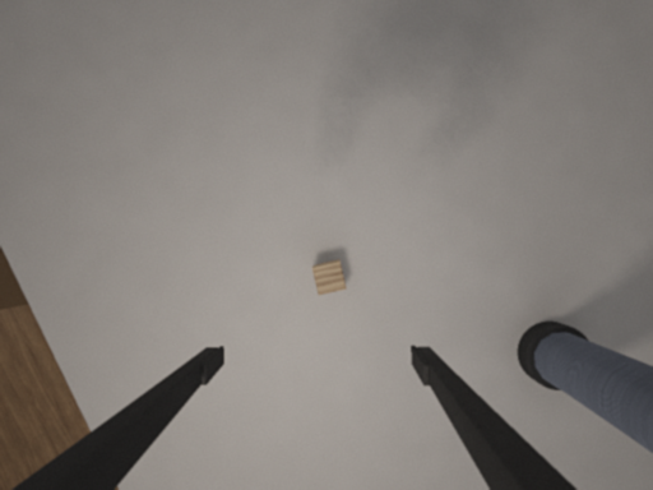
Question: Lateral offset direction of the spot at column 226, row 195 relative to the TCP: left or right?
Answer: left

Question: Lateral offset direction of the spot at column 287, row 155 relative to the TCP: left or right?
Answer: left

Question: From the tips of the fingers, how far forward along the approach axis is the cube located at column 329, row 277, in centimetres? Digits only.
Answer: 22

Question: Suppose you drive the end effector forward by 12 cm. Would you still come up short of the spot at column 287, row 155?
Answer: yes

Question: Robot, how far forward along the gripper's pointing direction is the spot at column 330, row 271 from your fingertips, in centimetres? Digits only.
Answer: 22

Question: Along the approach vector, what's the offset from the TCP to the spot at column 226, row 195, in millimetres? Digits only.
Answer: 265

